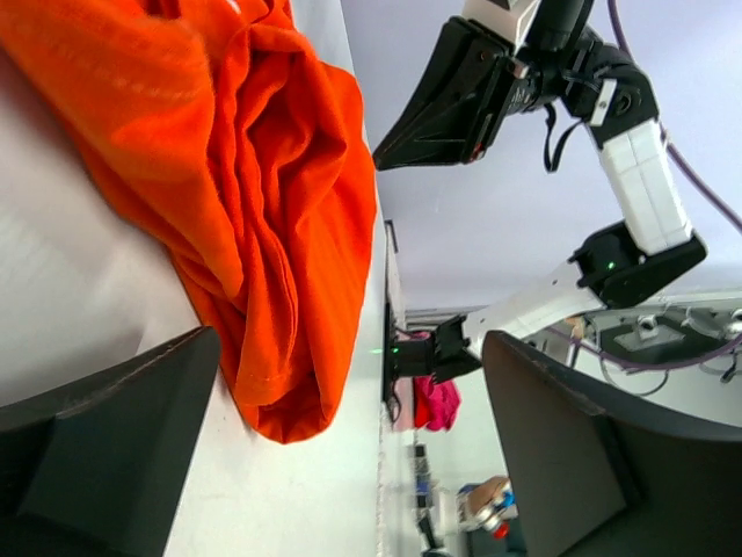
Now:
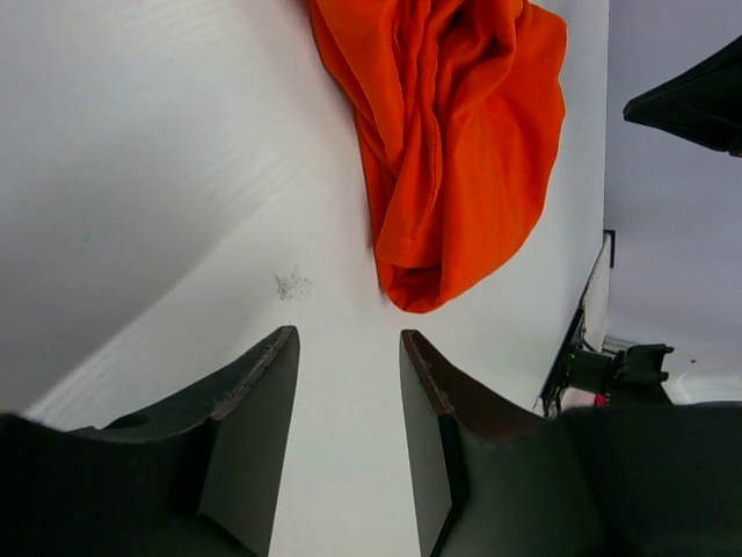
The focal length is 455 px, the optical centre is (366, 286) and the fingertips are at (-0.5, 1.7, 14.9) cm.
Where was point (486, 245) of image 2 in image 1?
[349, 338]
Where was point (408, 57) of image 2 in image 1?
[223, 170]
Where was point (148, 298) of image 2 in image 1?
out of view
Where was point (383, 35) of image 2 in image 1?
[204, 173]
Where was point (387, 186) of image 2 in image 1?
[232, 322]
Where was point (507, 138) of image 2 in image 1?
[327, 209]
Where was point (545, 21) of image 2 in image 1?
[339, 79]
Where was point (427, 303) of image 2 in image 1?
[308, 426]
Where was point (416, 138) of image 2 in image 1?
[257, 262]
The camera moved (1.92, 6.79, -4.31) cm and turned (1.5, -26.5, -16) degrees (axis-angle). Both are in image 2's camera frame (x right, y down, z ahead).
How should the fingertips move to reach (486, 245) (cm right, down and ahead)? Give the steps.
Match in image 1: (349, 338)
Lens distortion: small
Without the rotation = (349, 338) rotated by (-1.5, 26.5, 16) degrees = (552, 379)
Parallax in y = 379 - 245 = 134 px
Pixels from centre = 379 - 286 = 93 px
Depth = (focal length * move down - pixels from centre * move ahead) / parallax = (455 * 6.79 - 93 * (-4.31)) / 134 = (3089.45 - (-400.83)) / 134 = 3490.28 / 134 = 26.0 cm
Right of the camera = (x - centre x) * depth / focal length = (486 - 366) * 26.0 / 455 = 6.9 cm
Down from the camera = (y - centre y) * depth / focal length = (245 - 286) * 26.0 / 455 = -2.3 cm
Offset = (right, down, depth) - fingertips = (6.9, -2.3, 26.0) - (-0.5, 1.7, 14.9) = (7.4, -4.0, 11.1) cm
Between the fingers? no
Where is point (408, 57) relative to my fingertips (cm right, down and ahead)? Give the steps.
Match in image 1: (223, 170)
Lens distortion: small
Without the rotation = (223, 170) rotated by (-1.5, 26.5, 16) degrees = (471, 180)
Parallax in y = 180 - 57 = 123 px
Pixels from centre = 180 - 286 = -106 px
Depth = (focal length * move down - pixels from centre * move ahead) / parallax = (455 * 6.79 - (-106) * (-4.31)) / 123 = (3089.45 - 456.86) / 123 = 2632.59 / 123 = 21.4 cm
Right of the camera = (x - centre x) * depth / focal length = (408 - 366) * 21.4 / 455 = 2.0 cm
Down from the camera = (y - centre y) * depth / focal length = (57 - 286) * 21.4 / 455 = -10.8 cm
Offset = (right, down, depth) - fingertips = (2.0, -10.8, 21.4) - (-0.5, 1.7, 14.9) = (2.5, -12.5, 6.5) cm
Between the fingers? no
